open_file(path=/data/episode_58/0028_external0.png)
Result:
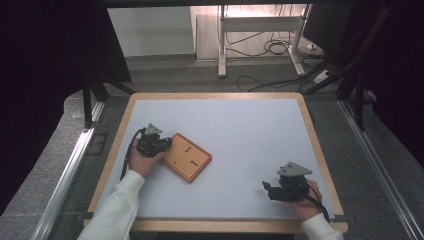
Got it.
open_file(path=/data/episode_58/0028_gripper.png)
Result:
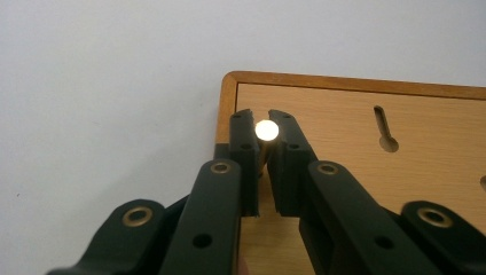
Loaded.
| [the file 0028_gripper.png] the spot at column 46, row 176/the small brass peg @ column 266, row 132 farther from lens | the spot at column 46, row 176 |
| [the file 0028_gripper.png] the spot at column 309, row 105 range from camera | 0.15 m |
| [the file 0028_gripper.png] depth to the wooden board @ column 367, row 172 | 0.12 m |
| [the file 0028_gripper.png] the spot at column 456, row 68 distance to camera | 0.18 m |
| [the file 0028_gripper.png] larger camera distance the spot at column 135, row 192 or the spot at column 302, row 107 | the spot at column 302, row 107 |
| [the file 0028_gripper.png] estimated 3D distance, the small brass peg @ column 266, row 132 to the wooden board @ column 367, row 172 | 0.06 m |
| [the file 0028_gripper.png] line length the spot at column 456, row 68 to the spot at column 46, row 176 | 0.27 m |
